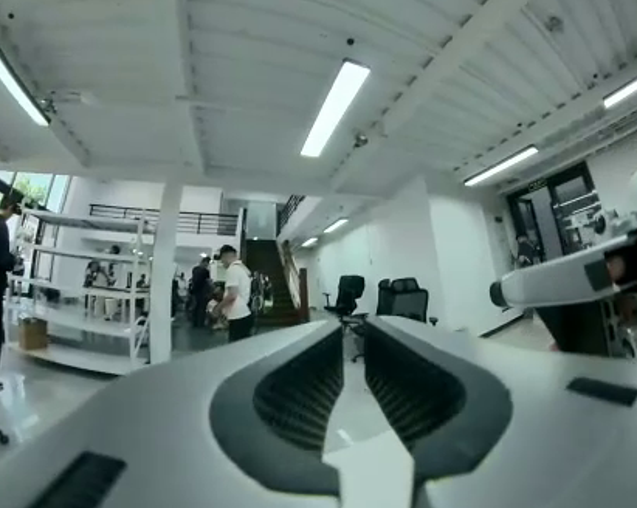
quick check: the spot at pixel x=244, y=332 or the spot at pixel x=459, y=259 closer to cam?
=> the spot at pixel x=244, y=332
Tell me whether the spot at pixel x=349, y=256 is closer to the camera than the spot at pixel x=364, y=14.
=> no
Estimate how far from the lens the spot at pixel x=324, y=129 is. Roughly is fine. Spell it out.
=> one hundred ninety-three centimetres
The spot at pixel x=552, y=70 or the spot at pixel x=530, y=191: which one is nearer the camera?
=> the spot at pixel x=552, y=70
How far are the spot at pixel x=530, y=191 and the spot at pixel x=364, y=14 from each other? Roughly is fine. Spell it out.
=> five hundred ten centimetres
